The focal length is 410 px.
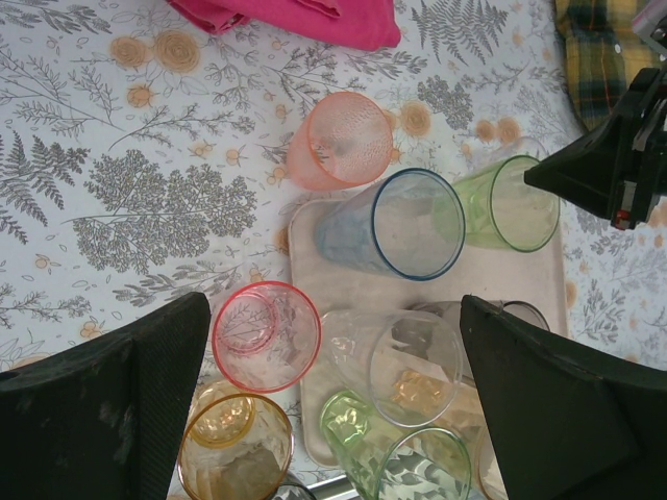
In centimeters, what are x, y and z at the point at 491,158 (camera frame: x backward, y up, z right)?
(-51.7, 11.7, 20.6)

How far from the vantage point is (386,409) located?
28.7 centimetres

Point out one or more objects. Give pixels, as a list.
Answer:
- blue glass (401,224)

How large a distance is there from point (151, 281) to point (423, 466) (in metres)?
0.268

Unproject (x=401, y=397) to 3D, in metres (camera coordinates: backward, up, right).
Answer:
(-0.309, -0.111, 0.055)

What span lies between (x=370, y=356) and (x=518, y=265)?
33.1 centimetres

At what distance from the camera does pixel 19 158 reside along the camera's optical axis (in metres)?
0.321

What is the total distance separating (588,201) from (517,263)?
20.9 centimetres

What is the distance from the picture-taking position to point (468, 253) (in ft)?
1.616

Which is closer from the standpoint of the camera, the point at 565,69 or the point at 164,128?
the point at 164,128

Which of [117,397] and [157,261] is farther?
[157,261]

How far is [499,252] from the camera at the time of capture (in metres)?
0.512

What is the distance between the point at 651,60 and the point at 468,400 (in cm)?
58.2

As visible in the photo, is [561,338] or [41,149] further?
[41,149]

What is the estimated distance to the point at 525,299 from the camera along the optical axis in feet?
1.730

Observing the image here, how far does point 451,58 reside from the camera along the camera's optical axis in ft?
1.634

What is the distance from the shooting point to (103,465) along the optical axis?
0.082 meters

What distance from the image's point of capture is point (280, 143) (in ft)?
1.338
